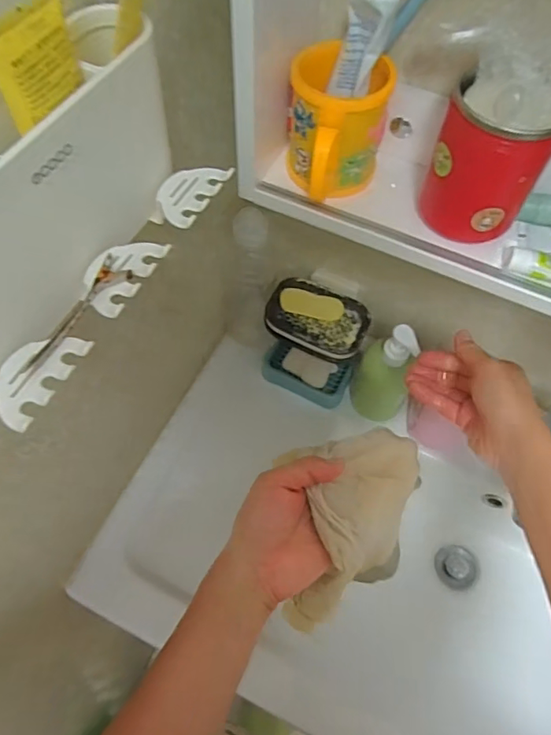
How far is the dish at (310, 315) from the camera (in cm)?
69.2
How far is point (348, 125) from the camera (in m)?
0.40
